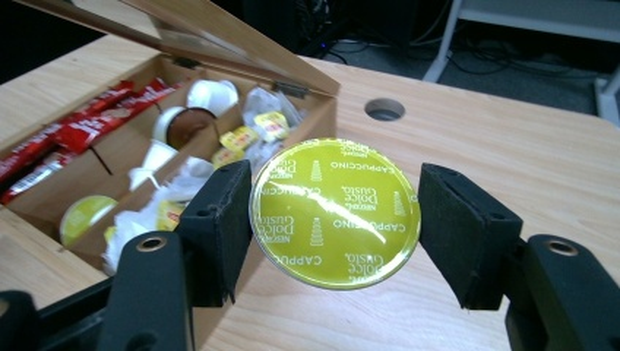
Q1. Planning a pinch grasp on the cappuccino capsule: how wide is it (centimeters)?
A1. Something like 4.7 centimetres.

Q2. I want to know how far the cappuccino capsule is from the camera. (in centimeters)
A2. Depth: 8.8 centimetres.

